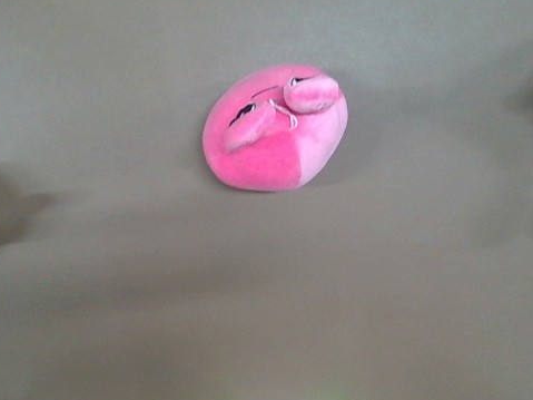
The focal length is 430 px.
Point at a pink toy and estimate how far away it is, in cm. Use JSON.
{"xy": [274, 130], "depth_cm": 47.8}
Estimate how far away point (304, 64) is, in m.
0.590
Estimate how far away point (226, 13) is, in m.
0.573
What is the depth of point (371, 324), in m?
0.707
